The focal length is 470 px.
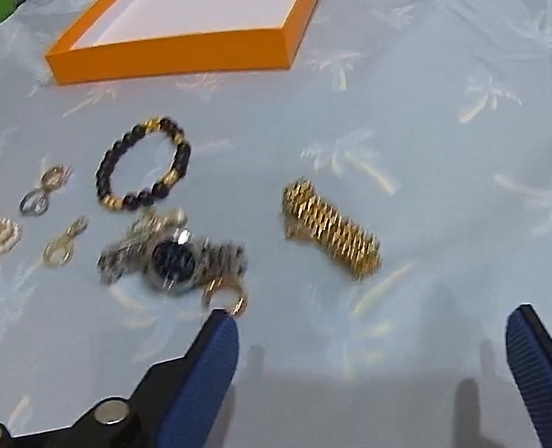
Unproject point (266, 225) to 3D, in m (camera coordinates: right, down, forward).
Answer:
(-0.004, 0.001, 0.204)

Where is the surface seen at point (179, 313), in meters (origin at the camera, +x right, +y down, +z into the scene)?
(-0.039, 0.035, 0.180)

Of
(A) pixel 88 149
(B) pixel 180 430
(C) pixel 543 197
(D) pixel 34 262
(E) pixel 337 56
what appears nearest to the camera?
(B) pixel 180 430

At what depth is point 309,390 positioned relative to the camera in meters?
0.149

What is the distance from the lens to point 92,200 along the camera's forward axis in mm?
238

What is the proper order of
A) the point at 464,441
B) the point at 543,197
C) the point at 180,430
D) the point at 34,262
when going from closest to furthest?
the point at 180,430 → the point at 464,441 → the point at 543,197 → the point at 34,262

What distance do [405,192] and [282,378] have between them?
0.101 meters

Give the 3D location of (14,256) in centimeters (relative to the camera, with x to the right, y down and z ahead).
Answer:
(-14.0, 1.8, 22.0)

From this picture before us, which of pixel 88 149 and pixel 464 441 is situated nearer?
pixel 464 441

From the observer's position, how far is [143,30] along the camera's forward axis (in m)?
0.381

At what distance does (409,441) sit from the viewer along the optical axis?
130 millimetres

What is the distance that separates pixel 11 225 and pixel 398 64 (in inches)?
9.92

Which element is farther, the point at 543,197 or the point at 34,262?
the point at 34,262

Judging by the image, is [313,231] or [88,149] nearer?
[313,231]

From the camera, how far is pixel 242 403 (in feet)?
0.492

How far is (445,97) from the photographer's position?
24.7 centimetres

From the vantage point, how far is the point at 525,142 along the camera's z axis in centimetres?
20.9

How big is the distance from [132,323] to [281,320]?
0.201 ft

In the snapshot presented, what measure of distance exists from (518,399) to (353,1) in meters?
0.334

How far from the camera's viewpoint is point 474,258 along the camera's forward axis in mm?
172

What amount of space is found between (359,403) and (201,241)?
0.086 meters

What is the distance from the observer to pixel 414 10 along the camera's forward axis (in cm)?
32.5
